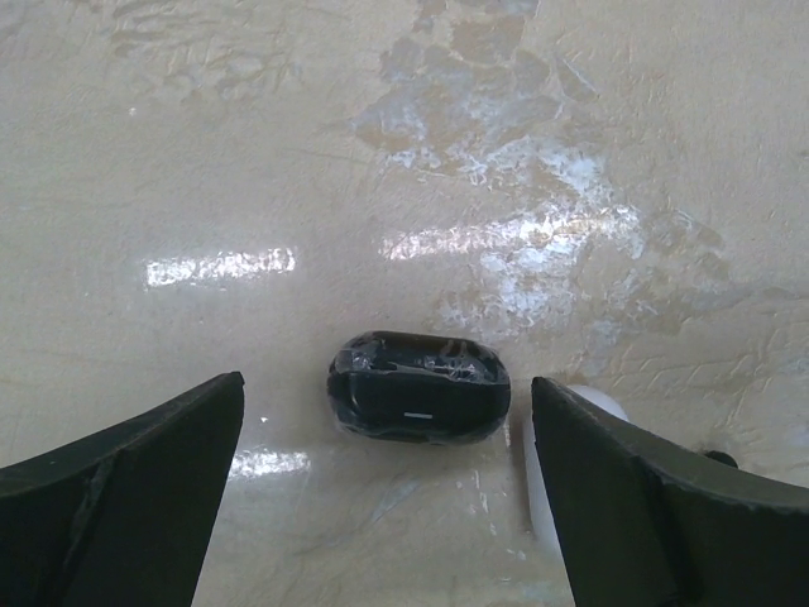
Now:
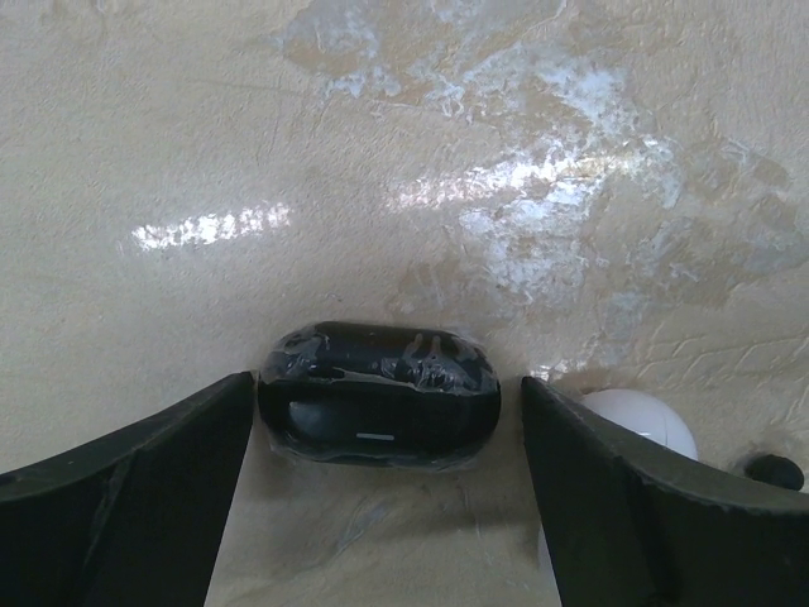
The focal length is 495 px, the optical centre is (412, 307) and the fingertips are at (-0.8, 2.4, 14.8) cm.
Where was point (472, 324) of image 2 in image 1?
[487, 339]
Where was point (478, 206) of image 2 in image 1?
[494, 251]
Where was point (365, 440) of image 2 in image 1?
[410, 418]
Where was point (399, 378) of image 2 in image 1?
[437, 370]
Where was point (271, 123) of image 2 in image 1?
[343, 183]
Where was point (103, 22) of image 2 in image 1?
[225, 105]
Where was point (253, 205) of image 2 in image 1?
[326, 242]
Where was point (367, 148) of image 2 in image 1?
[414, 204]
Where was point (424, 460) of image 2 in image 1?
[452, 435]
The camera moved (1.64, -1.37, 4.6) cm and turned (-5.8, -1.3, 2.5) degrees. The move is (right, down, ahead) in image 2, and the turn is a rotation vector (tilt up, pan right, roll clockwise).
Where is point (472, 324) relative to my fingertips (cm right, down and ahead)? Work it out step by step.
Match in image 1: (487, 339)
Lens distortion: small
Corrected for the turn = (487, 339) rotated by (5.8, 1.3, -2.5) degrees = (499, 285)
Disparity in y = 285 − 324 = -39 px
Pixels from centre = 285 − 307 = -22 px
Depth = (focal length × move down − pixels from centre × move ahead) / disparity = (495 × (-1.37) − (-22) × 4.6) / (-39) = (-678.15 − (-101.2)) / (-39) = -576.95 / (-39) = 14.8 cm
Right of the camera = (x − centre x) × depth / focal length = (472 − 412) × 14.8 / 495 = 1.8 cm
Down from the camera = (y − centre y) × depth / focal length = (324 − 307) × 14.8 / 495 = 0.5 cm
From the fingertips = (right, down, depth) − fingertips = (1.8, 0.5, 14.8) − (-0.8, 2.4, 14.8) = (2.6, -1.9, 0.0) cm
Is that point where the fingertips would close? maybe
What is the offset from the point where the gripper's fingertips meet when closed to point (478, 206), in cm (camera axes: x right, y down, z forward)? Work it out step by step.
Match in image 1: (494, 251)
Lens distortion: small
Corrected for the turn = (494, 251) rotated by (5.8, 1.3, -2.5) degrees = (503, 195)
Disparity in x = 503 − 478 = 25 px
Pixels from centre = 503 − 412 = 91 px
Depth = (focal length × move right − pixels from centre × move ahead) / disparity = (495 × 1.64 − 91 × 4.6) / 25 = (811.8 − 418.6) / 25 = 393.2 / 25 = 15.7 cm
Right of the camera = (x − centre x) × depth / focal length = (478 − 412) × 15.7 / 495 = 2.1 cm
Down from the camera = (y − centre y) × depth / focal length = (206 − 307) × 15.7 / 495 = -3.2 cm
From the fingertips = (right, down, depth) − fingertips = (2.1, -3.2, 15.7) − (-0.8, 2.4, 14.8) = (2.9, -5.6, 0.9) cm
Is that point where the fingertips would close? no
